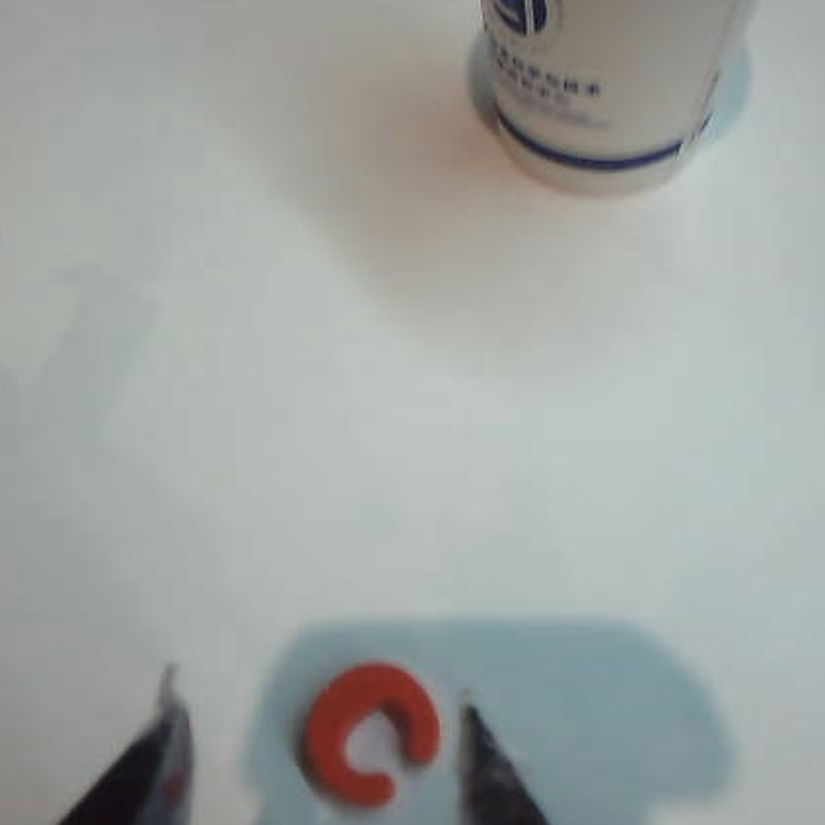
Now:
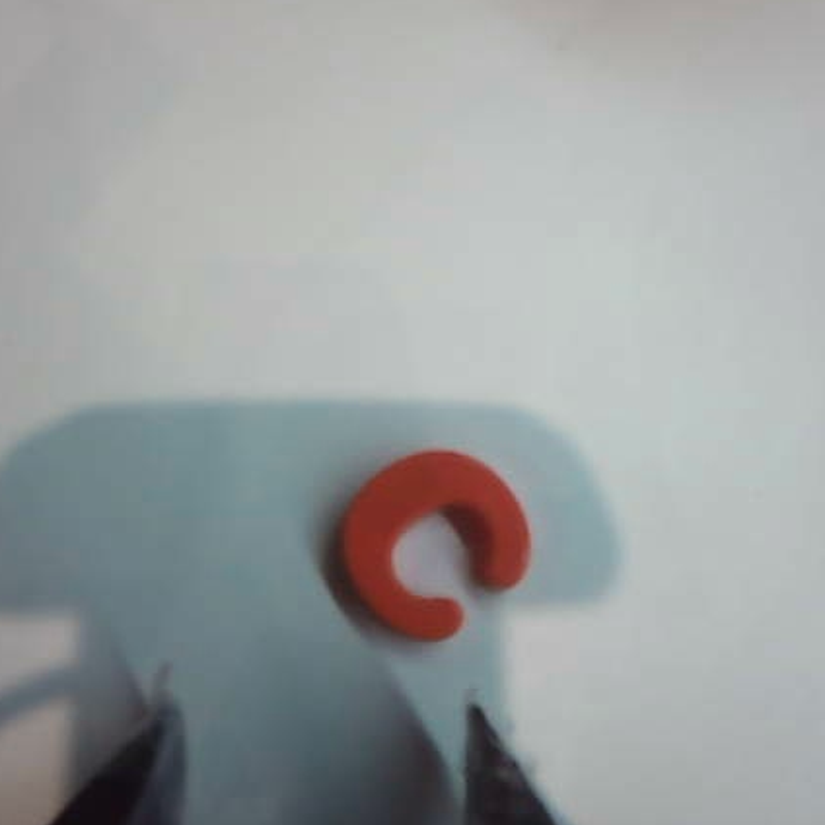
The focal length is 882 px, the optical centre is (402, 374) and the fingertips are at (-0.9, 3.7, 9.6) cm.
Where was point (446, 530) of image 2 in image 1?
[385, 722]
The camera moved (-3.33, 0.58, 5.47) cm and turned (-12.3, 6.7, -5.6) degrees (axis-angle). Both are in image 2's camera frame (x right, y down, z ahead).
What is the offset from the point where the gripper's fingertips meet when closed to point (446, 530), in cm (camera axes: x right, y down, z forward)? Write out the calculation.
Match in image 1: (385, 722)
Lens distortion: small
Corrected for the turn = (385, 722) rotated by (12.3, -6.7, 5.6) degrees = (261, 512)
Disparity in x = 261 - 446 = -185 px
Pixels from centre = 261 - 402 = -141 px
Depth = (focal length * move right - pixels from centre * move ahead) / disparity = (882 * (-3.33) - (-141) * 5.47) / (-185) = (-2937.06 - (-771.27)) / (-185) = -2165.79 / (-185) = 11.7 cm
Right of the camera = (x - centre x) * depth / focal length = (446 - 402) * 11.7 / 882 = 0.6 cm
Down from the camera = (y - centre y) * depth / focal length = (530 - 374) * 11.7 / 882 = 2.1 cm
From the fingertips = (right, down, depth) - fingertips = (0.6, 2.1, 11.7) - (-0.9, 3.7, 9.6) = (1.5, -1.6, 2.1) cm
Would closing now pinch that exact spot? no
